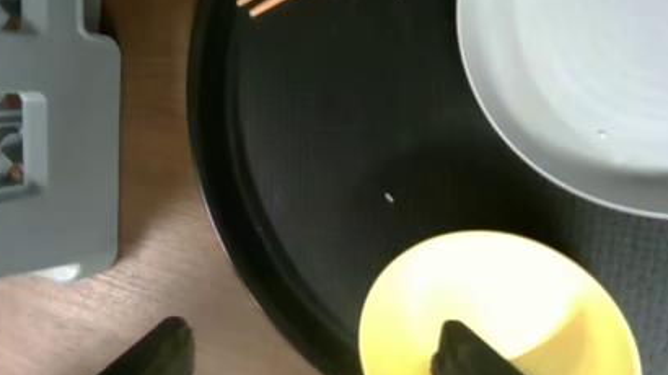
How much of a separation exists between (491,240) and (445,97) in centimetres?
8.1

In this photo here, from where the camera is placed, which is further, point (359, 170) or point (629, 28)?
point (359, 170)

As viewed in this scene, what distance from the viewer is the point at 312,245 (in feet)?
1.059

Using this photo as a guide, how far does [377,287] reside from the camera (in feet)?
0.842

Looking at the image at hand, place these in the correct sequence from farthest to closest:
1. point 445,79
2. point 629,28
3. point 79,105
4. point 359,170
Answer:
point 79,105 → point 359,170 → point 445,79 → point 629,28

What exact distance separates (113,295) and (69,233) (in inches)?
2.95

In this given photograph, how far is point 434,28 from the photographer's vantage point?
0.898 ft

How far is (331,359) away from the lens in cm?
31.8

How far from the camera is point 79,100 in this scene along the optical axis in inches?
12.91

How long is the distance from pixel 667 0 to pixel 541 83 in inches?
2.42

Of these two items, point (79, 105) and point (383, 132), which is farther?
point (79, 105)

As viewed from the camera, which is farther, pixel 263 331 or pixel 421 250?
pixel 263 331

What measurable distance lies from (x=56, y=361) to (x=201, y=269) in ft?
0.582

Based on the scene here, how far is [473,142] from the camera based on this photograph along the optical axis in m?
0.277

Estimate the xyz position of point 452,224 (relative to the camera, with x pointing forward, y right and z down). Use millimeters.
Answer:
(289, 63, 19)

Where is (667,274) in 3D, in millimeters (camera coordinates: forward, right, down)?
(255, 155, 40)

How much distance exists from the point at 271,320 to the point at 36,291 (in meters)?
0.231

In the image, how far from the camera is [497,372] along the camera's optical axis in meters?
0.075

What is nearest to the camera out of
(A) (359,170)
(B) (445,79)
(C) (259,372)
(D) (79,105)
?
(B) (445,79)

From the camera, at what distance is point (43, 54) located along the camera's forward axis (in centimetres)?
29.9

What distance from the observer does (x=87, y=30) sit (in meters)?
0.324

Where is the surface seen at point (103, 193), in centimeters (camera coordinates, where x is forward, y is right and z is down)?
(36.1, -16.0, 0.4)

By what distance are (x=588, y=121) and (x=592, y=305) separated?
0.086 meters
